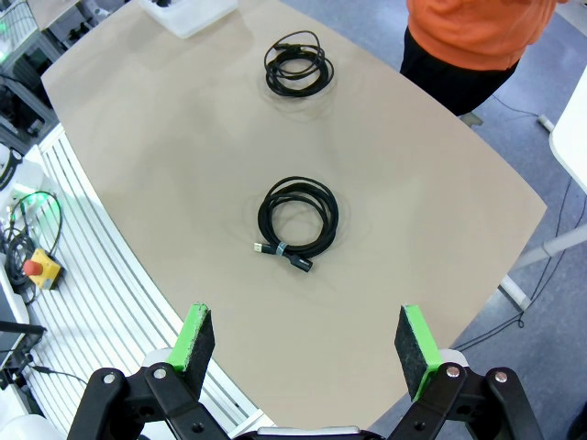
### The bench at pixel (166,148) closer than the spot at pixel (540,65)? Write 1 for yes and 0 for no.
1

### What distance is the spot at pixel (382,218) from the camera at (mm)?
around 520 mm

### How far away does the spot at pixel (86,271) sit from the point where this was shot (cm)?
around 69.8 cm

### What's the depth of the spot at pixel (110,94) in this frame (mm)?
around 659 mm

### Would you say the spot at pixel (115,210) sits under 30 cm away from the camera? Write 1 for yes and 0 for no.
0

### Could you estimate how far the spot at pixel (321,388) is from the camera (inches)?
around 18.0 in

